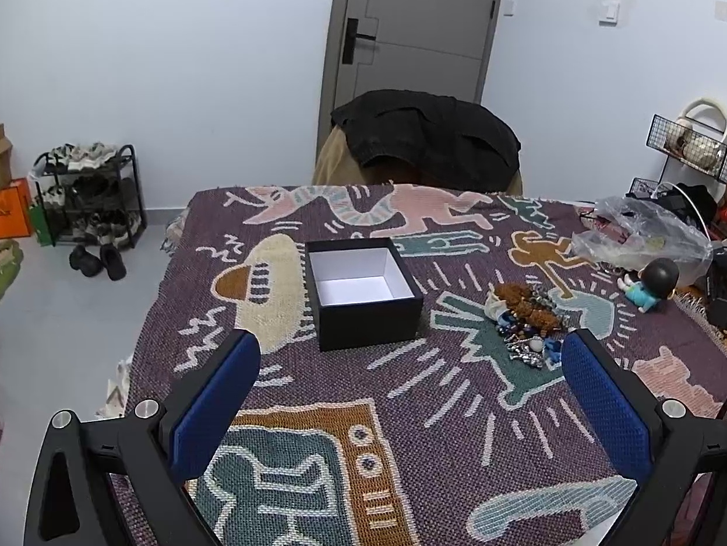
[request] Should the operator aim the camera further left or right to push the plastic bag @ (640, 232) out of the frame sooner?
Options: right | left
[reply] left
[request] Drag the plastic bag @ (640, 232) horizontally toward the nearest side edge of the frame. Which of its sides is at the front, left or right?
Options: right | left
[reply] right
